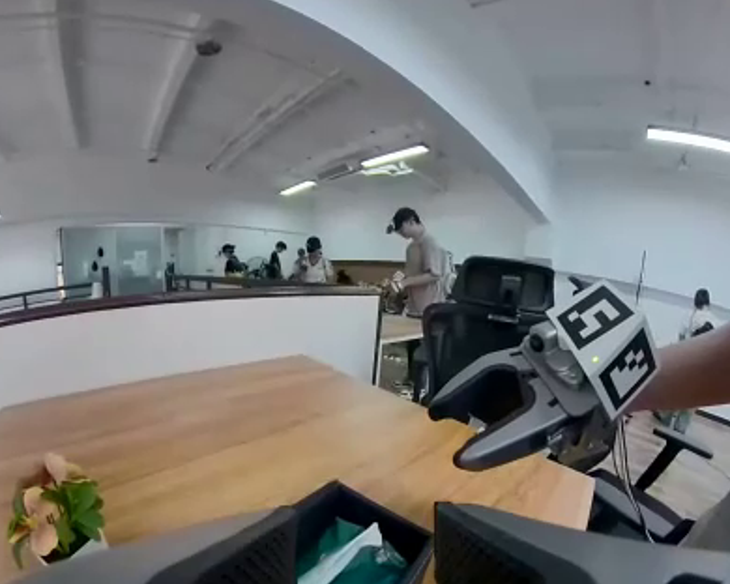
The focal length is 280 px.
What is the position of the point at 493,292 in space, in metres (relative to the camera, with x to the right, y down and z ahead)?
(0.410, -0.009, 0.874)

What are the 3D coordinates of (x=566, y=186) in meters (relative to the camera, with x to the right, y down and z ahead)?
(2.752, -1.606, 3.523)

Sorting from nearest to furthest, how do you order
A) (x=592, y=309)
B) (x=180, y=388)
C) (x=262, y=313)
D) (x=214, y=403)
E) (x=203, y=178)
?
(x=592, y=309)
(x=214, y=403)
(x=180, y=388)
(x=262, y=313)
(x=203, y=178)

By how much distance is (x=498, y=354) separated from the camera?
0.892 feet

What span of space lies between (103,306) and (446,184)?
5058mm

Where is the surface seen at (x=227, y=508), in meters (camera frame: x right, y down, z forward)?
(-0.195, 0.288, 0.289)

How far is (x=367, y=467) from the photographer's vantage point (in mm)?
415

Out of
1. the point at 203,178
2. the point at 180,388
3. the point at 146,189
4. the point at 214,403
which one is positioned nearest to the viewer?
the point at 214,403

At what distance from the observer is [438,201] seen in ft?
16.14

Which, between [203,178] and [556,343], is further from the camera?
[203,178]

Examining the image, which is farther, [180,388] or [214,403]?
[180,388]

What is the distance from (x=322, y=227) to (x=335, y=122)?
8.906ft

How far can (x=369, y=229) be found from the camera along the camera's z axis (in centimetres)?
577.2

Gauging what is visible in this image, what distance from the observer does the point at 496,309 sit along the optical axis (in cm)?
86.4

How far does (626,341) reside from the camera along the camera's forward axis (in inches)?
6.24

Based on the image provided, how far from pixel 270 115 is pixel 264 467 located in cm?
470.9

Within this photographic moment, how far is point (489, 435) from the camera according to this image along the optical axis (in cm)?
19.9

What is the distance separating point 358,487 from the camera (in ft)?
1.19

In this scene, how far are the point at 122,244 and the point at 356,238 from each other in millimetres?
4542

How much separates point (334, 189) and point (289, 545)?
265.26 inches

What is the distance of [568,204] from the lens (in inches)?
138.54

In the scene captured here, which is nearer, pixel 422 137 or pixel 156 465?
pixel 156 465

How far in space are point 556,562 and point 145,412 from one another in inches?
29.99
